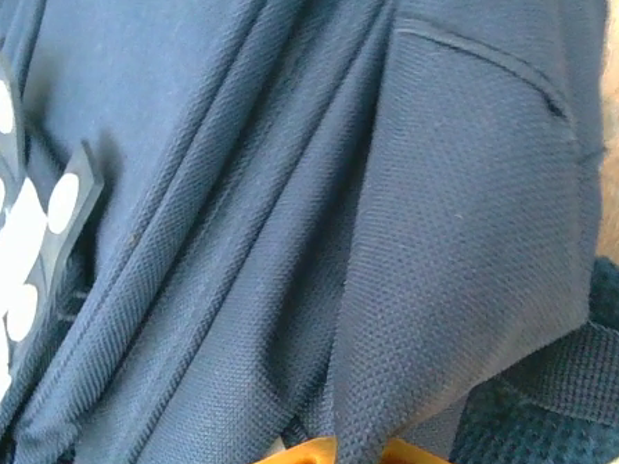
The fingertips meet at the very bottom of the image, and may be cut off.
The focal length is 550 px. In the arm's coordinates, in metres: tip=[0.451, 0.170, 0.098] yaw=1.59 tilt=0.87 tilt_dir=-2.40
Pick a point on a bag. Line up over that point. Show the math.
Bag: at (263, 191)
Going straight down, the gripper lands at: (483, 425)
Offset right in the image ~ -0.016 m
Offset up in the image ~ 0.049 m
Image right, in the arm's axes = (cos(yaw), sin(yaw)) = (cos(1.59), sin(1.59)) = (-0.019, 1.000)
Image up, in the arm's axes = (-sin(yaw), cos(yaw)) = (-1.000, -0.019)
Move = offset right * image right + offset up * image up = -0.016 * (-0.019, 1.000) + 0.049 * (-1.000, -0.019) = (-0.049, -0.017) m
New position = tip + move = (0.451, 0.170) + (-0.049, -0.017) = (0.402, 0.153) m
Distance to move = sqrt((-0.049)**2 + (-0.017)**2) = 0.052 m
Lined up before the move (within 0.02 m)? 0.052 >= 0.02, so no
